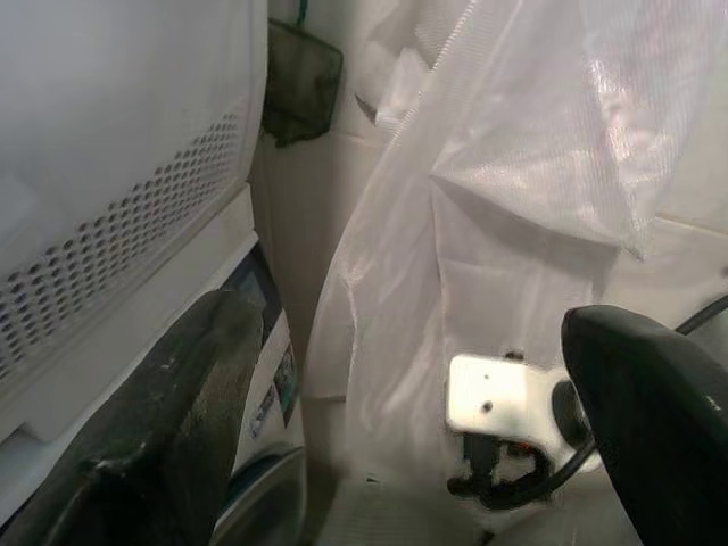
Question: How much more distant than the spot at [655, 469] is the spot at [556, 200]? Round it. Spell it out.
Answer: twenty-one centimetres

Question: how far the spot at [254, 307] from the spot at [101, 242]
Round it. Spell it out.
Answer: sixteen centimetres

Question: the camera and the spot at [527, 390] less than 40 centimetres apart?
Answer: yes

Question: Which is nearest the camera out of the spot at [254, 307] and the spot at [279, 410]?
Answer: the spot at [254, 307]

Question: the depth at the spot at [101, 242]? Round it. Spell it out.
Answer: twenty-one centimetres

Question: Quick one: depth of the spot at [21, 350]? Round it. Spell it out.
Answer: twenty centimetres

